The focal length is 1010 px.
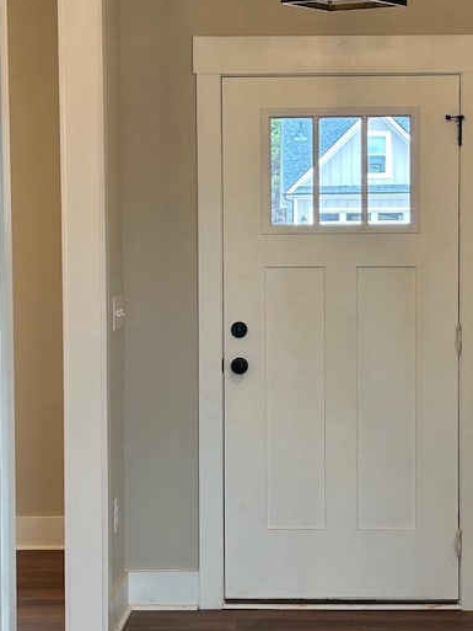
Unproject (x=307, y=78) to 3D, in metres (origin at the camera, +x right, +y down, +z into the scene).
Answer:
(0.27, -0.90, 3.80)

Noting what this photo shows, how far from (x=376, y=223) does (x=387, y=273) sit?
20cm

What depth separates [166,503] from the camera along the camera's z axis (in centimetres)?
392

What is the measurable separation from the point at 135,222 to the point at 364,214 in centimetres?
87

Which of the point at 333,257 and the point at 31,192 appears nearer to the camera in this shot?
the point at 333,257

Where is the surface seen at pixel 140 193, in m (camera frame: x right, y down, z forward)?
(-0.36, -0.46, 3.87)

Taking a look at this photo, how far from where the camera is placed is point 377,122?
3802 millimetres

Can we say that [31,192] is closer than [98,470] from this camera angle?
No

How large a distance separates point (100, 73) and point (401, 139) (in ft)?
3.76

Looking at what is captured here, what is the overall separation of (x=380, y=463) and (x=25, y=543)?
1.84 m

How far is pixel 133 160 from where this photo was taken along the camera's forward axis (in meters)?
3.86

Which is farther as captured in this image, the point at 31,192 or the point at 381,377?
the point at 31,192

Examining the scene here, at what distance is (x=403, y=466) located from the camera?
386cm

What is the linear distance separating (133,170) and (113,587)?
5.09 feet

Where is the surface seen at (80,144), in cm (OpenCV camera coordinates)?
(-53, -59, 350)

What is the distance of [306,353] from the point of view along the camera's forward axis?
3.87 metres

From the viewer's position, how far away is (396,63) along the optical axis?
3.75 metres

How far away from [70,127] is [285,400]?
4.25ft

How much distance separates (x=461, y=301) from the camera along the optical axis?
380 cm

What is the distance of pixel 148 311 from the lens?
12.8 ft

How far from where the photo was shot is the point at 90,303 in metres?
3.50
